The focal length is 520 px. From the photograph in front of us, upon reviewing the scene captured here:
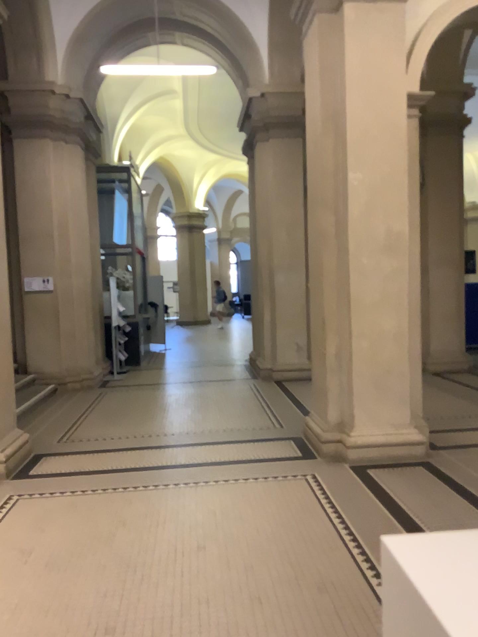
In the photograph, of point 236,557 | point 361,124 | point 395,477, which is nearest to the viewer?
point 236,557

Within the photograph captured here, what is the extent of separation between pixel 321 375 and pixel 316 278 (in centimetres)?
92

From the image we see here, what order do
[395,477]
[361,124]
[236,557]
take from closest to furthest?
1. [236,557]
2. [395,477]
3. [361,124]

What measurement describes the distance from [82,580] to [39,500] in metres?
1.26

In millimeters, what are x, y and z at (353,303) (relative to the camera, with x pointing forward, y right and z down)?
(4531, 1001, -69)

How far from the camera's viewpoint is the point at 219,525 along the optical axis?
11.3 ft

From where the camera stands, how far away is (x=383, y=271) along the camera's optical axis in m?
4.55

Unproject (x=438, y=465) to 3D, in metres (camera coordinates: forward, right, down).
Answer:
(4.39, 1.68, 1.29)

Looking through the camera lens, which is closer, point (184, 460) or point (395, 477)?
point (395, 477)

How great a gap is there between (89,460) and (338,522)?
2.34 meters

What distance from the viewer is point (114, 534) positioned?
10.9ft

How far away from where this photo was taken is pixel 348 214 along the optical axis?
14.7 feet

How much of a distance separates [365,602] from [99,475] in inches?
100

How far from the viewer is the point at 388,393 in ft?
15.1

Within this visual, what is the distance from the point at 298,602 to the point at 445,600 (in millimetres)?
1902

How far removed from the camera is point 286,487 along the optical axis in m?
4.03

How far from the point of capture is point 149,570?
2.91m

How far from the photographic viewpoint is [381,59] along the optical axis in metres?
4.45

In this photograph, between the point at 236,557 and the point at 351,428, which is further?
the point at 351,428

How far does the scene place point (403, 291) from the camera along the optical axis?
456 centimetres

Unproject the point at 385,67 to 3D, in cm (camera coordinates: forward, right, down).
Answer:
(445, 126, -208)

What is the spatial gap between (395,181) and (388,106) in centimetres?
63
